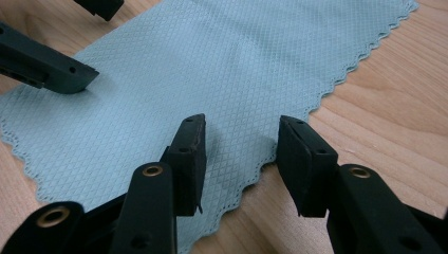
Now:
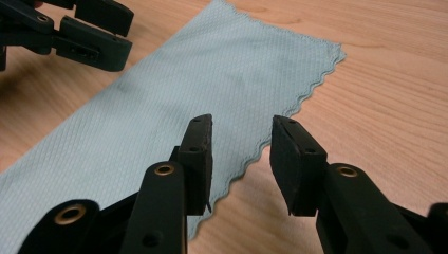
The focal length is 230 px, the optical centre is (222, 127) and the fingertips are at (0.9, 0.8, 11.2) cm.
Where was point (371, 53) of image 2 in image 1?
[443, 15]
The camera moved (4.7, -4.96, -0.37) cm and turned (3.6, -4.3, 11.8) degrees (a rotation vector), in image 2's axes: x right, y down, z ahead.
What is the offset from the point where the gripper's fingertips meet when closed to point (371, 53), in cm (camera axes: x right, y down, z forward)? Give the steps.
Match in image 1: (443, 15)
Lens distortion: small
Corrected for the turn = (443, 15) rotated by (-3.6, 4.3, -11.8) degrees = (442, -21)
Shift in y = -21 - 53 = -74 px
Pixels from centre = -21 - 127 = -148 px
Depth = (focal length * move down - pixels from centre * move ahead) / shift = (230 * (-4.96) - (-148) * (-0.37)) / (-74) = (-1140.8 - 54.76) / (-74) = -1195.56 / (-74) = 16.2 cm
Right of the camera = (x - centre x) * depth / focal length = (371 - 222) * 16.2 / 230 = 10.5 cm
Down from the camera = (y - centre y) * depth / focal length = (53 - 127) * 16.2 / 230 = -5.2 cm
Offset = (right, down, depth) - fingertips = (10.5, -5.2, 16.2) - (0.9, 0.8, 11.2) = (9.6, -6.0, 5.0) cm
Between the fingers? no
